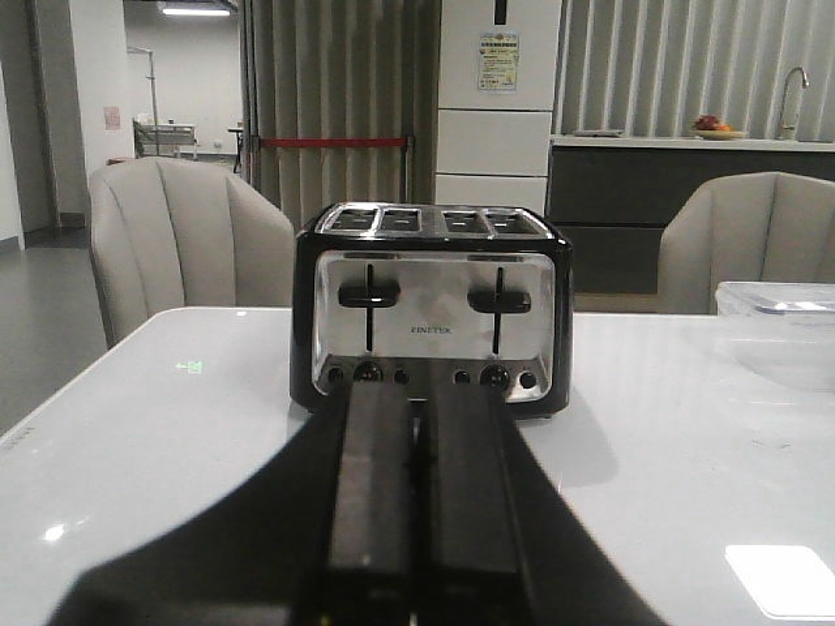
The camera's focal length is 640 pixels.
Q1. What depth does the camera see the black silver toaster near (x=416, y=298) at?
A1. ~22.0 in

